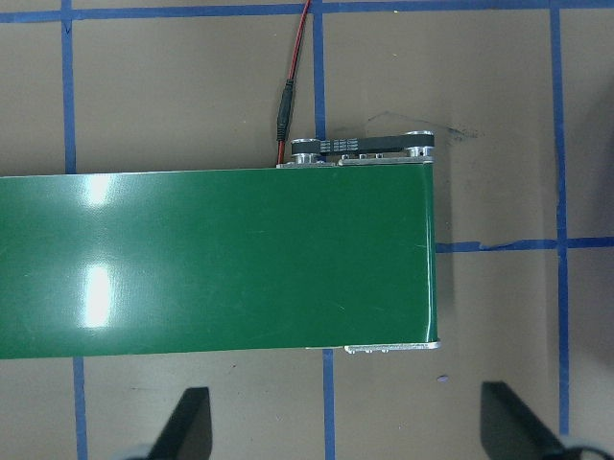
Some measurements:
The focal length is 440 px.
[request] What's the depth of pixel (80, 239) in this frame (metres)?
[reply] That's 0.366 metres.
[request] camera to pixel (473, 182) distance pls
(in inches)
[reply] Its depth is about 17.3 inches.
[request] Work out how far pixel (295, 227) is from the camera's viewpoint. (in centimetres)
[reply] Looks like 37.0 centimetres.
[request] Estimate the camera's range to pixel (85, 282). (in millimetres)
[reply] Roughly 367 millimetres.
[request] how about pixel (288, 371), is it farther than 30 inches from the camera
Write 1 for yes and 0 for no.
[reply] 0
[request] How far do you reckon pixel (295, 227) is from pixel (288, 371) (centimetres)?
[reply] About 15.8 centimetres.
